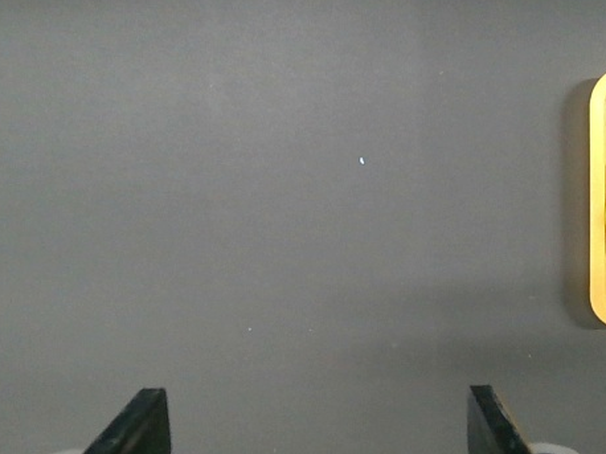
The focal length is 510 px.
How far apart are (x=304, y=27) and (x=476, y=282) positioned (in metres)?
0.321

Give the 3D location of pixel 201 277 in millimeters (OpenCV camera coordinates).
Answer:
(-109, 55, 570)

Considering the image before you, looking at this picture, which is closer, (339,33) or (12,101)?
(339,33)

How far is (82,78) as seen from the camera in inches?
22.01

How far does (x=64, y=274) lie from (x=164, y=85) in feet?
0.775

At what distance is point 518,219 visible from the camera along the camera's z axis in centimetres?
52.0

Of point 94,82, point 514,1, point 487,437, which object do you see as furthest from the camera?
point 94,82

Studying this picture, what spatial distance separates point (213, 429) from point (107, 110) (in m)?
0.369

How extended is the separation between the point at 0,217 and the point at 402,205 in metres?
0.438

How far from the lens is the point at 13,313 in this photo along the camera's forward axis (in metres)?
0.603

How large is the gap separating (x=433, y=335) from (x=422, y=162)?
7.38 inches

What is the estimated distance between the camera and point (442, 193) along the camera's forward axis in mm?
526

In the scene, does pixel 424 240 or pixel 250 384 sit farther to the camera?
pixel 250 384

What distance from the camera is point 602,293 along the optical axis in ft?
1.613

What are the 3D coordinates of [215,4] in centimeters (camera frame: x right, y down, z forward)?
(-8.9, -22.7, 53.2)

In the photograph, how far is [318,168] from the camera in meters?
0.539

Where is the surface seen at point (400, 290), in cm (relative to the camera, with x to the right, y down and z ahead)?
(10.5, 6.8, 54.5)

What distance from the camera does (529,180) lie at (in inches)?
20.21

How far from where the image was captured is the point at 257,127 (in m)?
0.542

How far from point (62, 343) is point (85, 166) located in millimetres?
201

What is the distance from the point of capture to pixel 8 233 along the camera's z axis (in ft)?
1.939

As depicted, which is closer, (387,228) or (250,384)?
(387,228)

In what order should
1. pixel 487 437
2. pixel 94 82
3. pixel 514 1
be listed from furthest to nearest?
1. pixel 94 82
2. pixel 514 1
3. pixel 487 437
